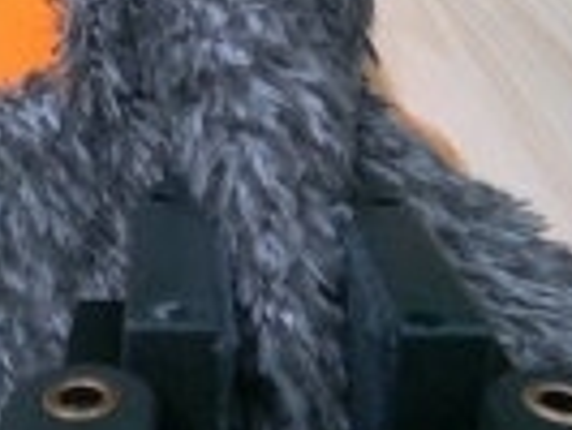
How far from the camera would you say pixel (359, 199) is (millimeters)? It's about 97 mm away.
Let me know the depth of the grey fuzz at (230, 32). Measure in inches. Roughly 3.7 in from the viewpoint.
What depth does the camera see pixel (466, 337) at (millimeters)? That's 74 mm.
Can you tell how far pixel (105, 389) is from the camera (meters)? Roughly 0.067 m.
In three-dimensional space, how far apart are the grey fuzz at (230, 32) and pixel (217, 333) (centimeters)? 3.5 cm or so.
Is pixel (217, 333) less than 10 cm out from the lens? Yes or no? yes
